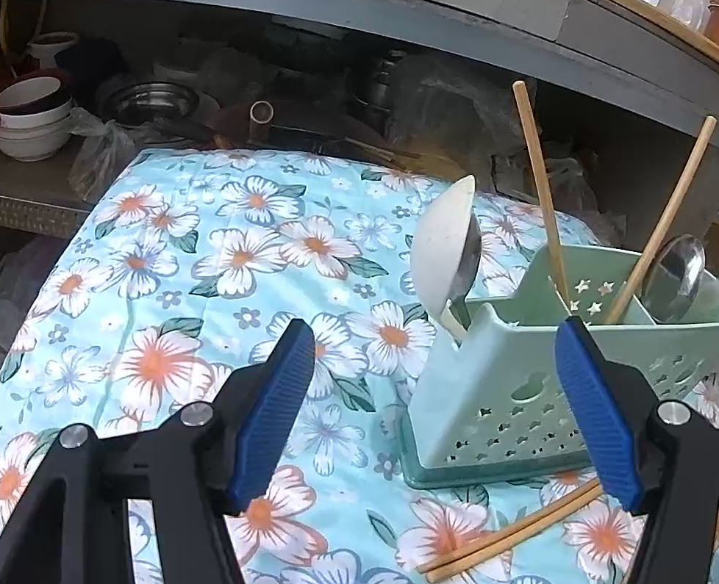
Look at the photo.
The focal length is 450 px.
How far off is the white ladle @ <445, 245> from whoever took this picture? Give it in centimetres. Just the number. 16.0
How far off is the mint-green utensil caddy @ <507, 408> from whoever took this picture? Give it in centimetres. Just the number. 20.2
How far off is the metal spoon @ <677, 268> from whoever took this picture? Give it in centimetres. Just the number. 20.9
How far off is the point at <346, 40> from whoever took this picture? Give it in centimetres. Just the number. 72.2
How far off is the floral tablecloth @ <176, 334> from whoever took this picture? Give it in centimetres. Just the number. 27.0
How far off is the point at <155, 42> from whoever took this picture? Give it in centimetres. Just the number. 72.3
